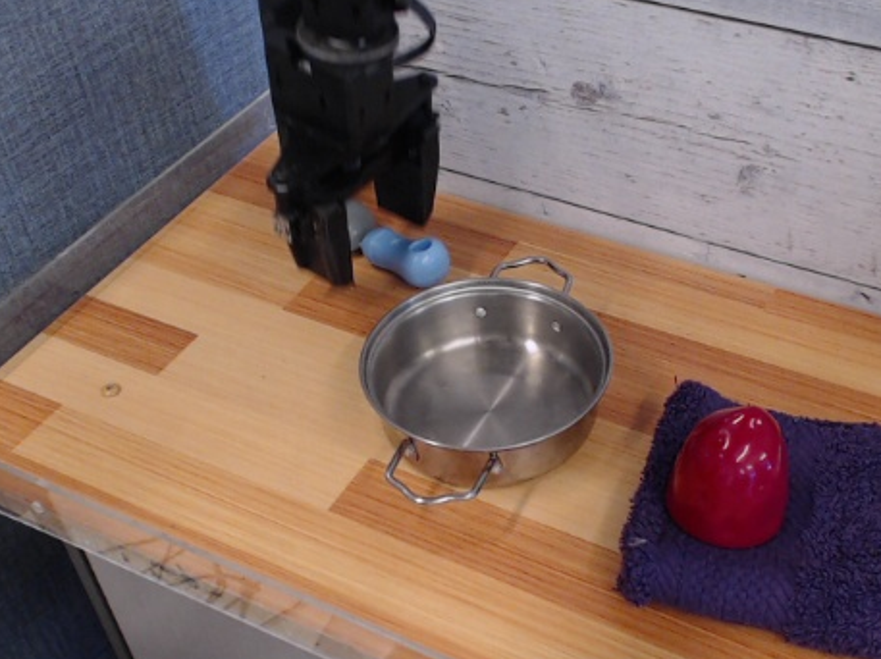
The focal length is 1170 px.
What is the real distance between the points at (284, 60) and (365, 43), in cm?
4.2
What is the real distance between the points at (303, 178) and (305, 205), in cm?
1.5
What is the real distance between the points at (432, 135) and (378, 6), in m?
0.08
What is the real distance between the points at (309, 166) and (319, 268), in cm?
6.0
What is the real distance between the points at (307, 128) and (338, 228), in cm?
4.4
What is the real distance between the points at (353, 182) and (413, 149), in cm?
3.4
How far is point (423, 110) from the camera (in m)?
0.52
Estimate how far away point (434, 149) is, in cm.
53.0
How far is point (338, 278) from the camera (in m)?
0.51
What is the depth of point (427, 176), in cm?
53.5
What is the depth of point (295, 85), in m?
0.48
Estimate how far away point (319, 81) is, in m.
0.47
